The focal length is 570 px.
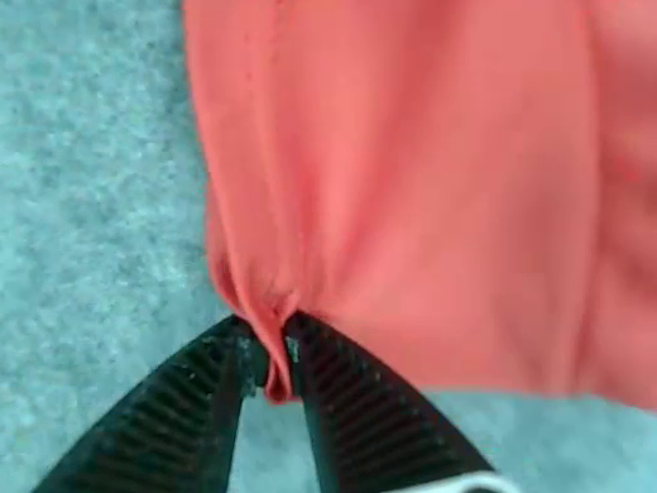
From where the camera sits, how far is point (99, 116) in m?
0.115

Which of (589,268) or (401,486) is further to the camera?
(589,268)

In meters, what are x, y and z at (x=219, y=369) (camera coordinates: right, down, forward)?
(-0.020, 0.023, 0.106)

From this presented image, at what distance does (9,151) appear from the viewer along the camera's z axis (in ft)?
0.379

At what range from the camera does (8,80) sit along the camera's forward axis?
11.0cm

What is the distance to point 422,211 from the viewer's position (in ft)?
0.408

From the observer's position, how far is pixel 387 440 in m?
0.091

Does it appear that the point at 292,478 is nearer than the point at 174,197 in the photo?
No

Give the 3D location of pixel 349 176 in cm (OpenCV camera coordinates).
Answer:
(0.4, -1.5, 11.9)

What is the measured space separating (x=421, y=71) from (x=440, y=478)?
74 millimetres

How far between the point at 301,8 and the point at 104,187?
5.5 centimetres

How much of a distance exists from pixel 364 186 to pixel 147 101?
0.047 meters

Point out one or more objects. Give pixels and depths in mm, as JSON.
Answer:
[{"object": "red shirt", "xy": [421, 164], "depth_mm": 120}]

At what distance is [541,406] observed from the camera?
15.7 cm

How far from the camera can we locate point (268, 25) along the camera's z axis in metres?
0.106

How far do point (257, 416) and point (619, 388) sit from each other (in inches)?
3.58

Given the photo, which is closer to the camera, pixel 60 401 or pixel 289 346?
pixel 289 346

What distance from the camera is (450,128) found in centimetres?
11.8
